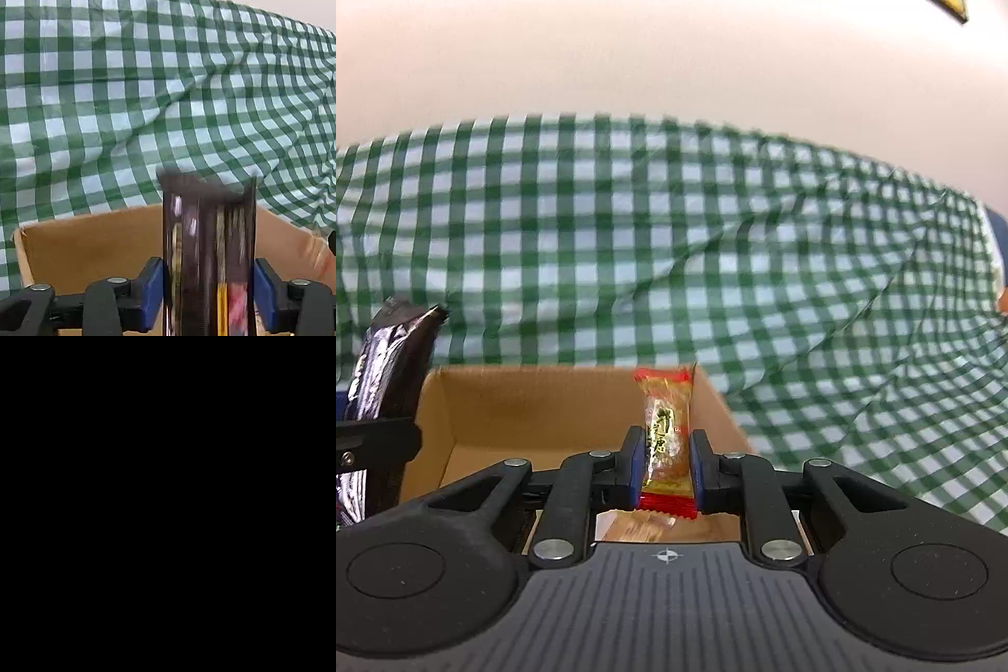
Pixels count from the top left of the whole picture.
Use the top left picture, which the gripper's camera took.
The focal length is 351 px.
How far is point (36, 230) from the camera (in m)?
0.318
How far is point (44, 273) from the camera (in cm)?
34.1
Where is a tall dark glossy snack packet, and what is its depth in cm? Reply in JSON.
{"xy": [207, 272], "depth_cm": 12.7}
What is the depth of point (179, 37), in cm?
68.3
